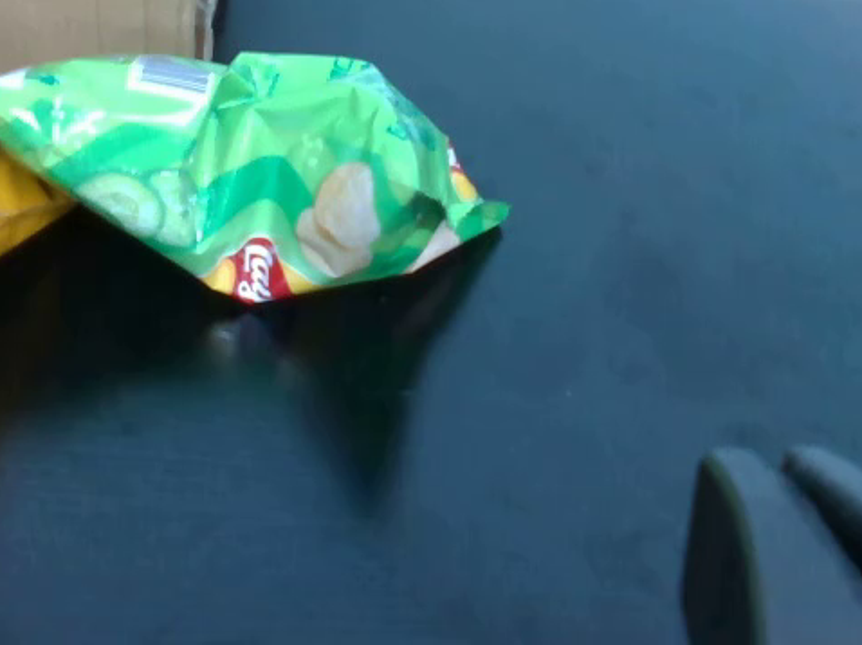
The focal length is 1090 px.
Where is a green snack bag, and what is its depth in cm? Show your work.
Location: (278, 175)
Edge pixels: (232, 62), (236, 298)
Apparent size = √((236 − 232)² + (298 − 62)²) = 236 px
Real size ≈ 8.6 cm
Depth = focal length × real size ÷ apparent size = 1090 × 8.6 ÷ 236 = 39.7 cm
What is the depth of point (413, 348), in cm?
39.5
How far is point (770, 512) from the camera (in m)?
0.10
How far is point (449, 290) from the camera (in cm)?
41.9
